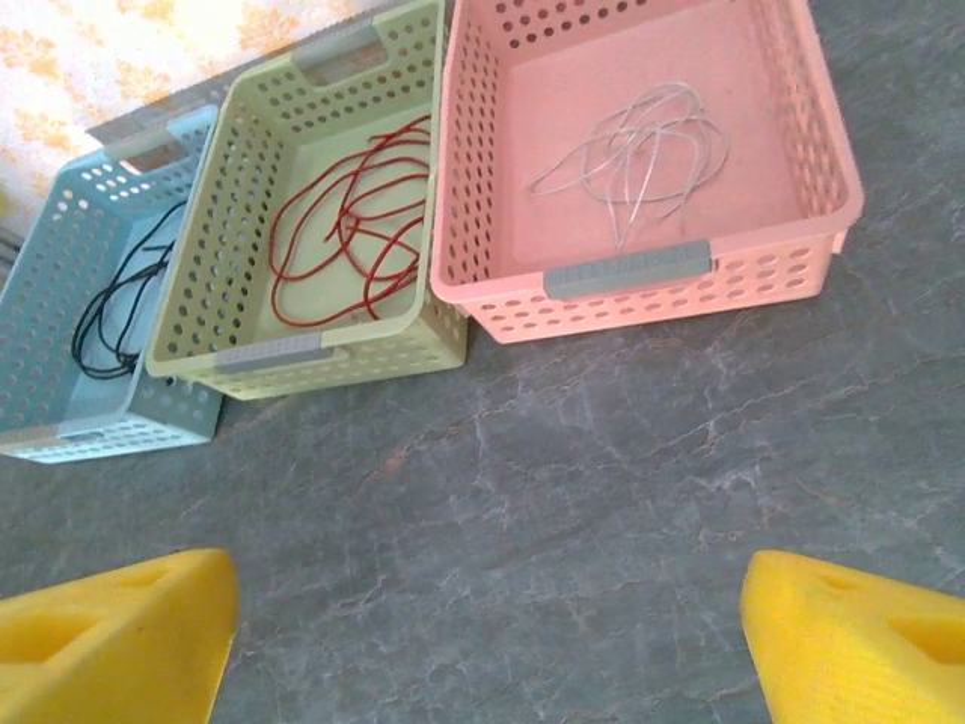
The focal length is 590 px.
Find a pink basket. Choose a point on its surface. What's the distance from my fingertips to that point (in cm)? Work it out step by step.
Where the fingertips would meet: at (490, 578), depth: about 9.3 cm
Pink basket: at (634, 272), depth: about 28.0 cm
Forward = object depth - fingertip depth = 28.0 - 9.3 = 18.7 cm
Right of the fingertips: about 6.9 cm
Down from the fingertips: about -7.5 cm
Straight-line distance = sqrt(forward^2 + right^2 + down^2) = sqrt(18.7^2 + 6.9^2 + (-7.5)^2) = 21.3 cm
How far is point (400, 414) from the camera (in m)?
0.399
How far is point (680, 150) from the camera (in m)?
0.398
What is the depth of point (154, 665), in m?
0.073
